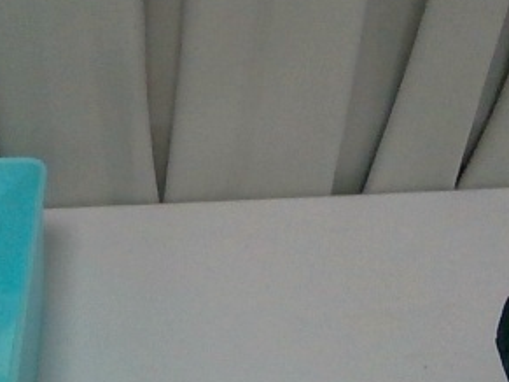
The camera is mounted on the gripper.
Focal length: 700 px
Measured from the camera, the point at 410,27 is 51.2cm away.
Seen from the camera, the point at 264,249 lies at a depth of 51.6cm.
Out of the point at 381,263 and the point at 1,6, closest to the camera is the point at 1,6.
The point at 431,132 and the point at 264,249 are 16.0cm apart.
